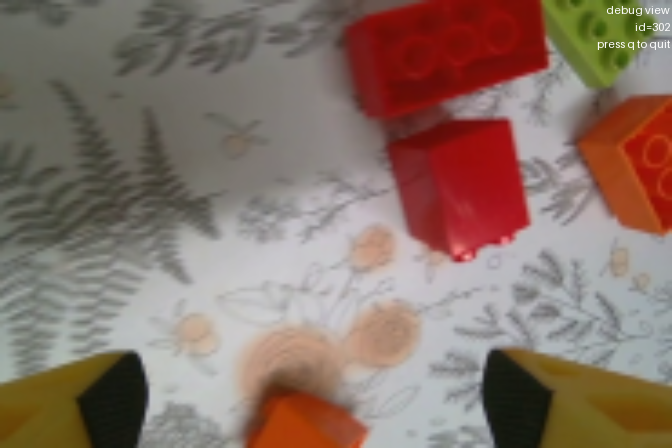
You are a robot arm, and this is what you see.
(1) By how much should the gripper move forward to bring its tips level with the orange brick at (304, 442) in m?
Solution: 0.035 m
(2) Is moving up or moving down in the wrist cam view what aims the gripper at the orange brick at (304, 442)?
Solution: Down
